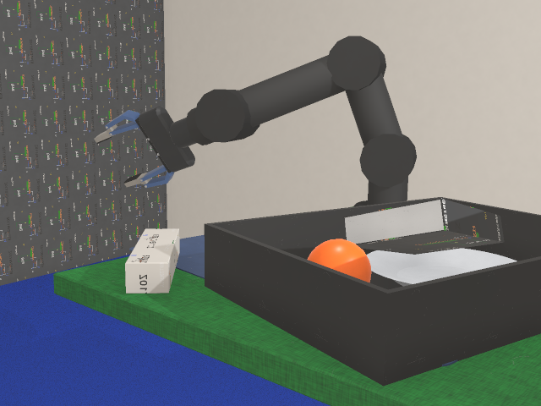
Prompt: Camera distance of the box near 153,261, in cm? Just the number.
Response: 69.1

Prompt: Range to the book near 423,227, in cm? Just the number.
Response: 63.5

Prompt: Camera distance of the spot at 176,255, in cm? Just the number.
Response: 80.7

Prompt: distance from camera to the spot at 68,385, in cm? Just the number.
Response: 239.3

